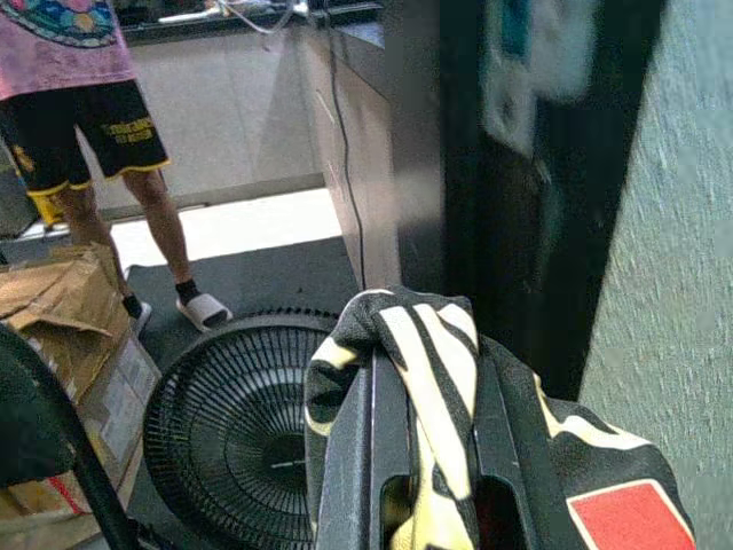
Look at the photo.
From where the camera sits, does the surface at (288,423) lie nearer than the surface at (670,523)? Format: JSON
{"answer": false}
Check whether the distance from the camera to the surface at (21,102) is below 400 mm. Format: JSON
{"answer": false}
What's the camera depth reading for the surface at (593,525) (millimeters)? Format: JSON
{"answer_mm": 84}
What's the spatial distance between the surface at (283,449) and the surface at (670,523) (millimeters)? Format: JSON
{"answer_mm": 465}
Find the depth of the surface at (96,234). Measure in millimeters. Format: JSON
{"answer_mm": 1288}
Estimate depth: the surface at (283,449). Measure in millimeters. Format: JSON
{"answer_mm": 508}
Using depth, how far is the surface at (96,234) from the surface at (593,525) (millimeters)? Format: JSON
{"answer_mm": 1442}
